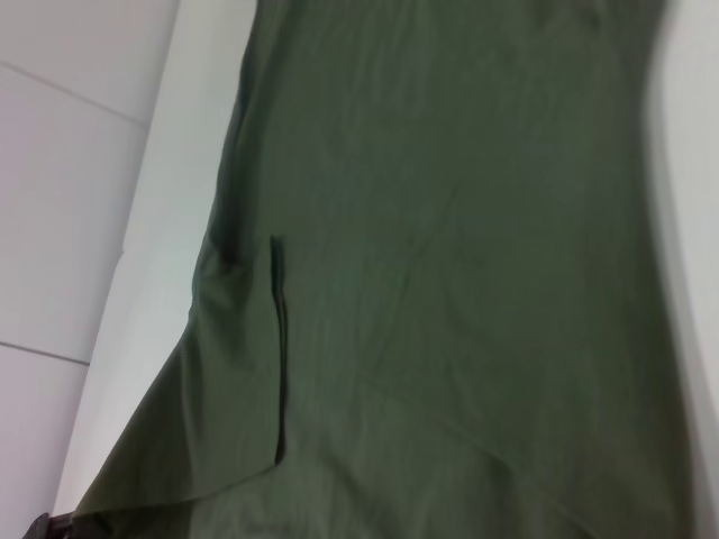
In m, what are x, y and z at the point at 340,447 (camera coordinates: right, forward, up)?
(-0.014, 0.377, -0.097)

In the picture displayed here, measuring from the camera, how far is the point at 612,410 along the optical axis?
251 mm

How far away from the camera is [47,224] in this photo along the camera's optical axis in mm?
972

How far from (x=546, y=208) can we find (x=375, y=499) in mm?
164

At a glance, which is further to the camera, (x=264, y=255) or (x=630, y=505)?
(x=264, y=255)

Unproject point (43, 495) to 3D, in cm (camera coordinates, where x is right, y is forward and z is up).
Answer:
(-41.7, 88.9, -29.0)

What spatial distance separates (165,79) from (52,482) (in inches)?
24.45

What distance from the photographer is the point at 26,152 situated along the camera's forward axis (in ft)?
3.21

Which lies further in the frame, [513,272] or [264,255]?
[264,255]

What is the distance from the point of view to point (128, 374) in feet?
2.54

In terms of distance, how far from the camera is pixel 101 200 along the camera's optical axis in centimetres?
103.0

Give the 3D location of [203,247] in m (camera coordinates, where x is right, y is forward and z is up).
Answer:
(-0.140, 0.591, 0.021)

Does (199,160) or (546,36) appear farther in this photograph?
(199,160)

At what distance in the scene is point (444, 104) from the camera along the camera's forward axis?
395 mm

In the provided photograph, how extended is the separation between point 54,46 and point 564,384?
3.347 ft

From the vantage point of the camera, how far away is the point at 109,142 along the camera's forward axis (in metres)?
1.06

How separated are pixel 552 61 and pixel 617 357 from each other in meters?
0.15

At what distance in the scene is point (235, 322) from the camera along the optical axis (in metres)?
0.53

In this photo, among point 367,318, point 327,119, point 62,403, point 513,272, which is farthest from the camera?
point 62,403

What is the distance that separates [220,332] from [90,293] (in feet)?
1.75

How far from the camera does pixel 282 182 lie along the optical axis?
0.56m

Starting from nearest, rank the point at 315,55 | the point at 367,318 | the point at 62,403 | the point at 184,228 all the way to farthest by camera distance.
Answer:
the point at 367,318, the point at 315,55, the point at 184,228, the point at 62,403

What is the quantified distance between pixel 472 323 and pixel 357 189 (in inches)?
6.42
